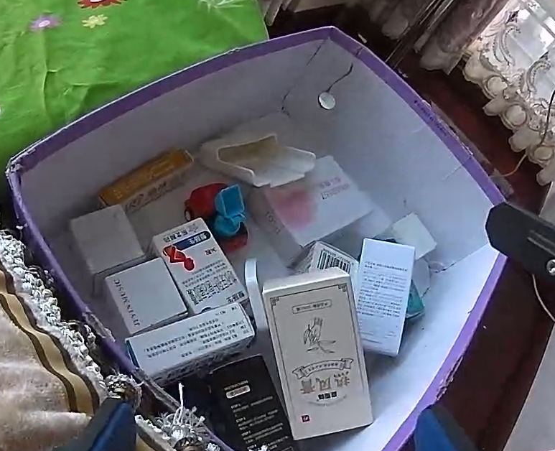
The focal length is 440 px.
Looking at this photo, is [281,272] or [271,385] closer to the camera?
[271,385]

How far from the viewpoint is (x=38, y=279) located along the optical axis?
15.9 cm

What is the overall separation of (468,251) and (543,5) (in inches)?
24.11

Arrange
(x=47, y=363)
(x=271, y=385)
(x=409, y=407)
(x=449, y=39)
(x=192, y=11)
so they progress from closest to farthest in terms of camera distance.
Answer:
1. (x=47, y=363)
2. (x=409, y=407)
3. (x=271, y=385)
4. (x=192, y=11)
5. (x=449, y=39)

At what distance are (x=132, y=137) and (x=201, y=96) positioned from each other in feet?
0.201

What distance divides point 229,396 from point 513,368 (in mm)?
1129

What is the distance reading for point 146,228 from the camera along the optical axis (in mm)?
329

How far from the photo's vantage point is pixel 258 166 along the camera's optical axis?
1.134 ft

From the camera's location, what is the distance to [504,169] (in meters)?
1.596

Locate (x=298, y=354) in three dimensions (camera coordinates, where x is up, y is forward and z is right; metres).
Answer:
(-0.074, 0.248, 0.012)

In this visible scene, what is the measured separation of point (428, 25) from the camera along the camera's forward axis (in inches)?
45.33

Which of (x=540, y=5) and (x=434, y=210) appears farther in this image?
(x=540, y=5)

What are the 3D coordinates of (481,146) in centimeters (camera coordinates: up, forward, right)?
(33.7, 163.5, 81.4)

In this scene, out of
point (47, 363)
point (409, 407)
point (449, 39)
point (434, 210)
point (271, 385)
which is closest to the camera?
point (47, 363)

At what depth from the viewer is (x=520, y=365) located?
3.591 ft

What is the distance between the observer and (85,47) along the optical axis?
0.258m

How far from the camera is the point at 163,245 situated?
0.285m

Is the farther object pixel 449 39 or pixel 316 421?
pixel 449 39

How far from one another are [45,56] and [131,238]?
136 mm

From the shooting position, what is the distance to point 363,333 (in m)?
0.314

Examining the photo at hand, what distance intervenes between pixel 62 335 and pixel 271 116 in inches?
13.56

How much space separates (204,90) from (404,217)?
0.760 ft

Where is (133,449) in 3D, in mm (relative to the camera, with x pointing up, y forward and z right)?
(-56, 99, -37)
